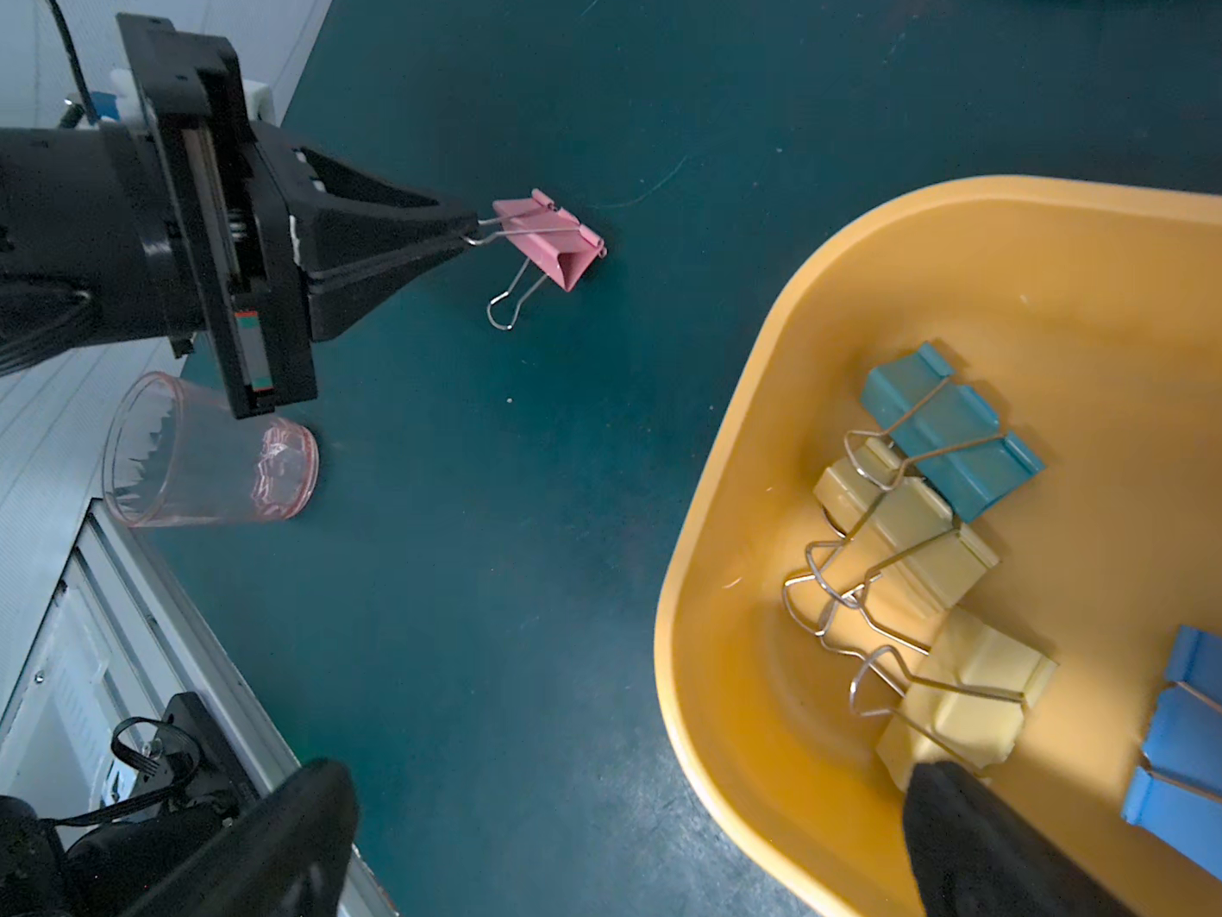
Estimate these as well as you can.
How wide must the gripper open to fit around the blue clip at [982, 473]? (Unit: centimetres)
Somewhere near 2.7 centimetres.

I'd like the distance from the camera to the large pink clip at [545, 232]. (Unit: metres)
I'd estimate 0.272 metres.

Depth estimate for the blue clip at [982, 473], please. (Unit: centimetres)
It's roughly 17.7 centimetres from the lens.

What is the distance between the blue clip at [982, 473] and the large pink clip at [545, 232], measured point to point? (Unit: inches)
About 7.9 inches.

